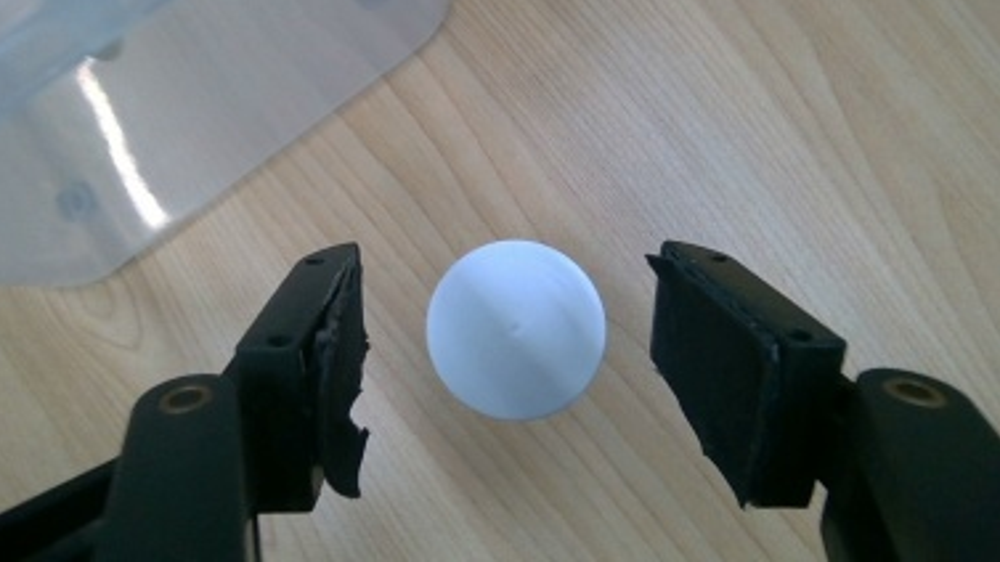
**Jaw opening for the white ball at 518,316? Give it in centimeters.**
4 cm

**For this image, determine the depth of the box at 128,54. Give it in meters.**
0.11 m

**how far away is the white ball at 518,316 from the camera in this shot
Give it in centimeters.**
13 cm

